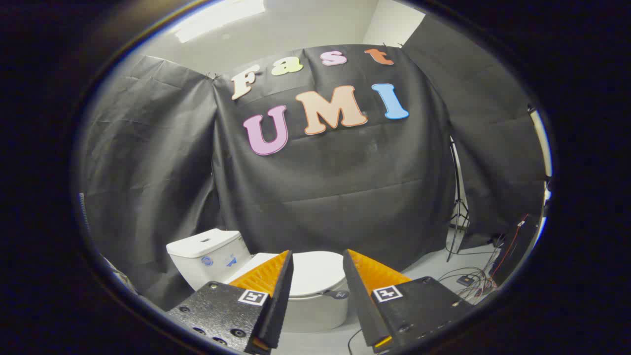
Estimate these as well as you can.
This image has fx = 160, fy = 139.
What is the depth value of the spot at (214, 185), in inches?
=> About 34.2 inches.
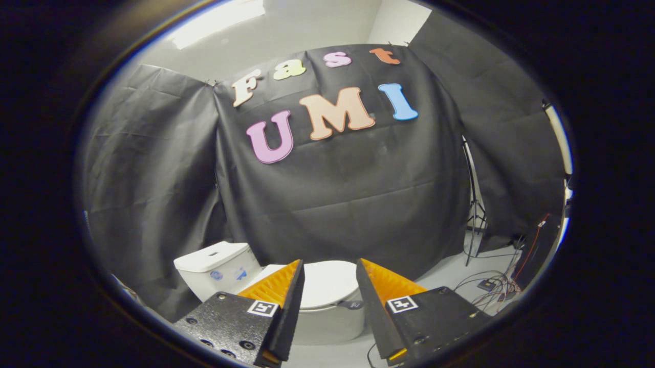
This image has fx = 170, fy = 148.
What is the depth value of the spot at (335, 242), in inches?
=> About 32.1 inches.
